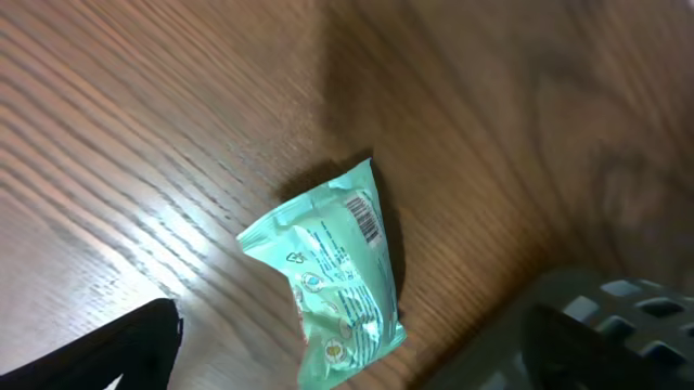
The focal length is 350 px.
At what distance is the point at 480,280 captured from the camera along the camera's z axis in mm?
244

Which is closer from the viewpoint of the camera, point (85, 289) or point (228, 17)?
point (228, 17)

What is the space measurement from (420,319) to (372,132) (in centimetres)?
13.3

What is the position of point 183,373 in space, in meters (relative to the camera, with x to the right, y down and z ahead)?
(-0.110, 0.118, 0.231)

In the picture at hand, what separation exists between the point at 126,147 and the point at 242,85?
0.07 m

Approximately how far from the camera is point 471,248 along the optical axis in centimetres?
23.7

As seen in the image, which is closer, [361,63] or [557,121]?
[361,63]

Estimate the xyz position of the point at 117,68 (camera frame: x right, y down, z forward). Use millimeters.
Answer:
(-122, -67, 183)

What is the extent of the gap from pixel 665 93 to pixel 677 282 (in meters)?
0.15

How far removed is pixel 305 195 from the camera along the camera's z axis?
0.608 feet

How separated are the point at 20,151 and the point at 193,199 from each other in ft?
0.30

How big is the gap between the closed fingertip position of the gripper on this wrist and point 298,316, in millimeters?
148

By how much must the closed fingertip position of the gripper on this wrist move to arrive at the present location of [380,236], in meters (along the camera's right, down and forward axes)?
(0.018, -0.011, 0.100)

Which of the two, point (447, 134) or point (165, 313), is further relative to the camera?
point (447, 134)

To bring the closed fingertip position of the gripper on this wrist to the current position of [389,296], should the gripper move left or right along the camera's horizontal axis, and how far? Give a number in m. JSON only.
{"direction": "right", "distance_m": 0.024}

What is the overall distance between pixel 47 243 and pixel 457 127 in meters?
0.25

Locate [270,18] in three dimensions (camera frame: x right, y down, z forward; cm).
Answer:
(-4.2, -9.5, 18.8)

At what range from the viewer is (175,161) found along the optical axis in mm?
199

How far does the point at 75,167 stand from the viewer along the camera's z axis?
0.19 meters

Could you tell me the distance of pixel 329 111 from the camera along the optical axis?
203mm

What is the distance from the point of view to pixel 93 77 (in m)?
0.18

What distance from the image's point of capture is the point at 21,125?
0.18 meters

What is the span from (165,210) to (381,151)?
0.13 metres

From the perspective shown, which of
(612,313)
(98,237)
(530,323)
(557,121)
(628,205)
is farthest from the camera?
(628,205)

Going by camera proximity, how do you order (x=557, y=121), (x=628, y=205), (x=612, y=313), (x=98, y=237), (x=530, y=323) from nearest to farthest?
(x=530, y=323) → (x=612, y=313) → (x=98, y=237) → (x=557, y=121) → (x=628, y=205)

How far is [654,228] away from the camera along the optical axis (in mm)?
254

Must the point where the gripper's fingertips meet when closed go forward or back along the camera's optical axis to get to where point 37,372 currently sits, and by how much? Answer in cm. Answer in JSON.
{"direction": "back", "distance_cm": 3.7}
